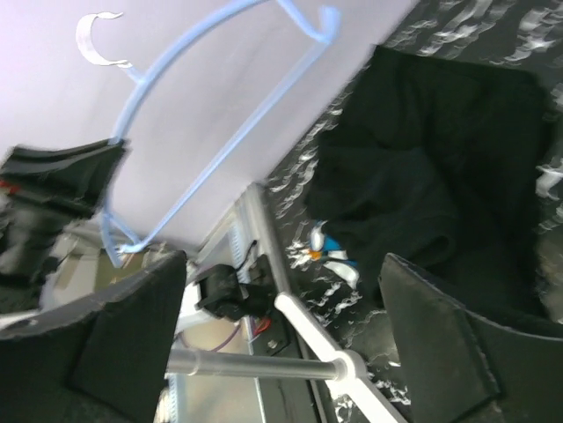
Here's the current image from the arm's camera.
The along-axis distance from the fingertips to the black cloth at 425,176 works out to 17.8 cm.
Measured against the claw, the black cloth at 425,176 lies right.
